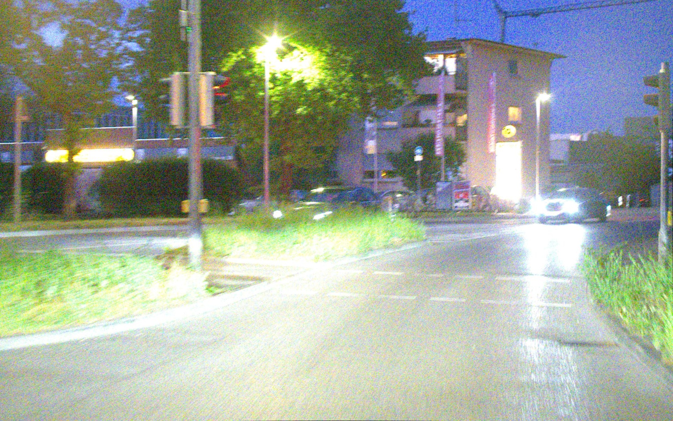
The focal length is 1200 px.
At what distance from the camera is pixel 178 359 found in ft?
32.6

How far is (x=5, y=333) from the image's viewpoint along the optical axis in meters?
10.4

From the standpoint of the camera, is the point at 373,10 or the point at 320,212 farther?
the point at 373,10

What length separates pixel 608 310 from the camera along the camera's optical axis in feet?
47.4

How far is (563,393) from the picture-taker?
29.2 ft

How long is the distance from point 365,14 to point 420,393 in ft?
107

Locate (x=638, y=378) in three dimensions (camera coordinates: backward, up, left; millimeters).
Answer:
(-9805, -1391, -2487)

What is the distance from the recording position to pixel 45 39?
33643mm

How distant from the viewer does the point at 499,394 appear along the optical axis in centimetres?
879

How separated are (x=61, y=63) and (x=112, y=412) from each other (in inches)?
1047

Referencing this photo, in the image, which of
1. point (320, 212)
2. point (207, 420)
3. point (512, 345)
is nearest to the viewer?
point (207, 420)

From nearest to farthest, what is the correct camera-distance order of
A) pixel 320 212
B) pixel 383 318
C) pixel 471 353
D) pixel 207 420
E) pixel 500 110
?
pixel 207 420 → pixel 471 353 → pixel 383 318 → pixel 320 212 → pixel 500 110

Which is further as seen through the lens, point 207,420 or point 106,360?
point 106,360

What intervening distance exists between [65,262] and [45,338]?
2.81 m

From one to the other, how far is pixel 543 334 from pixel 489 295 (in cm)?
366

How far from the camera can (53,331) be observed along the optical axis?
10.9m

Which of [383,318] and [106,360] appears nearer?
[106,360]

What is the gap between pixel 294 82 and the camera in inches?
1638

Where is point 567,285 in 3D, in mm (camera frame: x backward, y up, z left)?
(-18142, -1190, -3519)

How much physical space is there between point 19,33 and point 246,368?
77.6ft

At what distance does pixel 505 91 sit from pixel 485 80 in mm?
10764

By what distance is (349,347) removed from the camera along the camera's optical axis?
36.2 feet

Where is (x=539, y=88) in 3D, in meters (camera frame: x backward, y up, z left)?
(-76.53, 7.45, -13.07)
